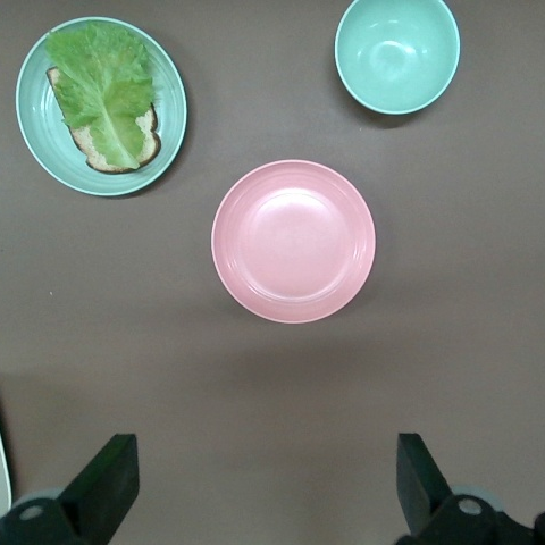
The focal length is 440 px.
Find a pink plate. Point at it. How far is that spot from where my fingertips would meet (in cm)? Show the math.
Where the fingertips would meet: pixel (268, 443), depth ≈ 16.4 cm
Pink plate: pixel (294, 240), depth ≈ 55.1 cm
Forward = object depth − fingertip depth = 55.1 − 16.4 = 38.7 cm
Right of the fingertips ≈ 0.8 cm
Down from the fingertips ≈ -10.9 cm
Straight-line distance = √(forward² + right² + down²) = √(38.7² + 0.8² + (-10.9)²) = 40.2 cm
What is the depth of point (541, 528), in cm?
9.6
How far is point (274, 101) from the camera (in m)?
0.53
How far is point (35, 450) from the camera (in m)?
0.60
